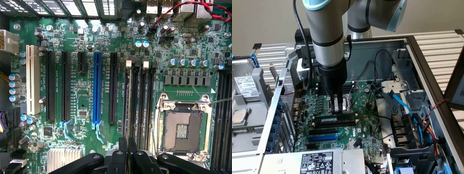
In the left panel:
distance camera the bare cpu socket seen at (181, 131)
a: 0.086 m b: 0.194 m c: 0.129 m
b: 0.194 m
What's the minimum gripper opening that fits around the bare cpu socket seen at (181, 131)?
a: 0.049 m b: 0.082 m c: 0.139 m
a: 0.049 m
